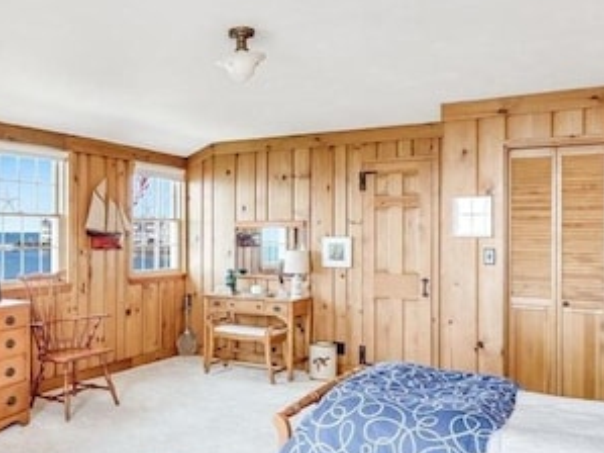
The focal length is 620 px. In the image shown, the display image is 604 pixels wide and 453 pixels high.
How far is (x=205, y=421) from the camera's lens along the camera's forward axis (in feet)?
15.0

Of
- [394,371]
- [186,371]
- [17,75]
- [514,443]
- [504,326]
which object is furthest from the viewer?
[186,371]

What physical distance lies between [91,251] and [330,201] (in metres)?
2.43

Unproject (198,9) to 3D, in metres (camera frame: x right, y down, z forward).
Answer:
(-0.49, -1.02, 2.90)

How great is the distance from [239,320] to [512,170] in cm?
304

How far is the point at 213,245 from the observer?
6.98m

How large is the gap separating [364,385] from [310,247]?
12.0 feet

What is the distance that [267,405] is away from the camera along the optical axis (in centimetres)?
510

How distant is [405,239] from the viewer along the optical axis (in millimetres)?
6164

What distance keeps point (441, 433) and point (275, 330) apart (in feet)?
12.4

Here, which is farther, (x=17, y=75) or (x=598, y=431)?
(x=17, y=75)

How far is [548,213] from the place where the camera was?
5.17m

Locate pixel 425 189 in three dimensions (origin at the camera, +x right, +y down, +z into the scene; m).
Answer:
(1.08, -0.34, 6.10)

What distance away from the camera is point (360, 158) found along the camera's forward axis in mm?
6353

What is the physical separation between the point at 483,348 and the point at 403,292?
110 centimetres

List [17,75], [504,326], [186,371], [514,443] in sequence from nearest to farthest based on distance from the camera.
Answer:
1. [514,443]
2. [17,75]
3. [504,326]
4. [186,371]

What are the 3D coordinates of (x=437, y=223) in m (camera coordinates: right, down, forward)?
(1.17, -0.03, 6.05)

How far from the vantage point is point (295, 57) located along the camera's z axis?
3.87 meters

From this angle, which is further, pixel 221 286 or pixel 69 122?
pixel 221 286

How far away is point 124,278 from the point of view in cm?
612

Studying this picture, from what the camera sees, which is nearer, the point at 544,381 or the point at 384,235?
the point at 544,381

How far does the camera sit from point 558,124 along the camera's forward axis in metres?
5.05

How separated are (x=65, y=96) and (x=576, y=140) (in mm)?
3768
